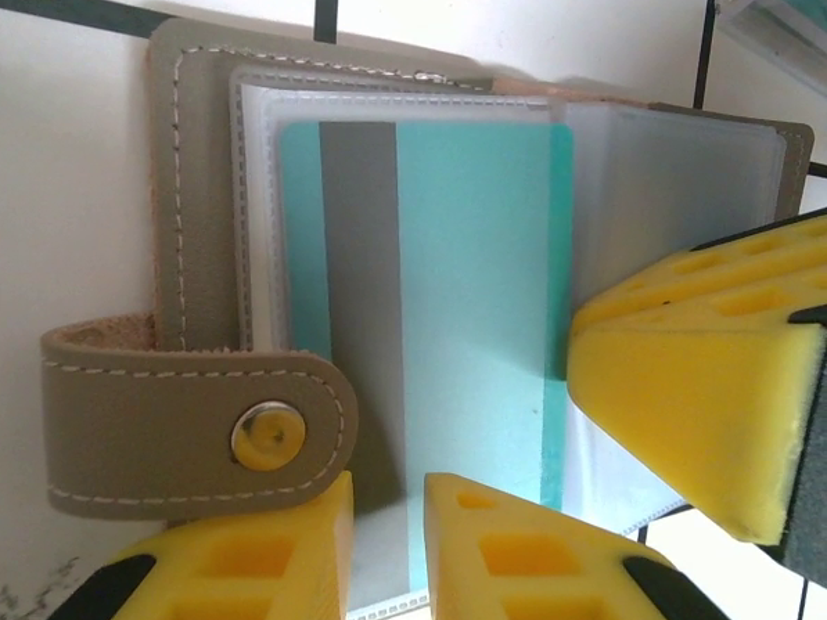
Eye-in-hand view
Prompt: Do you need to move left to be aligned with the teal credit card at [467, 309]?
Response: No

Prompt: In the hand cam, gripper up or down to aim squarely at the teal credit card at [467, 309]?
Response: up

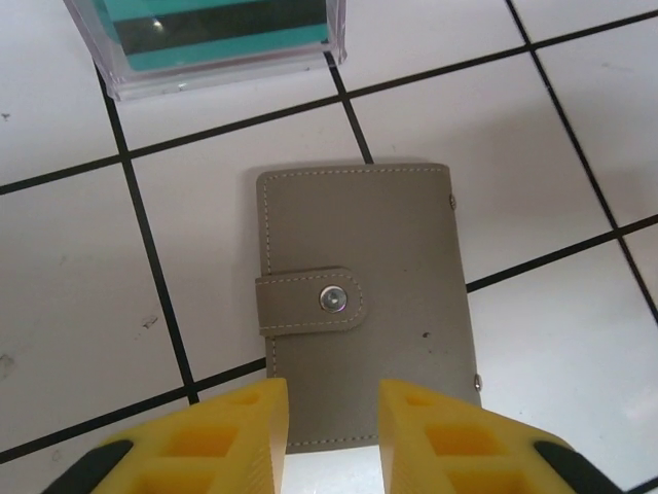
Prompt: Do you need to move left to be aligned with the card holder at [365, 268]?
Response: No

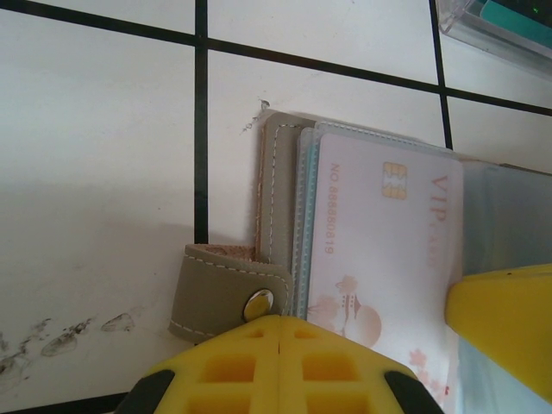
Prompt: Do you need to move left to be aligned with the pale pink VIP card at [384, 250]?
Response: No

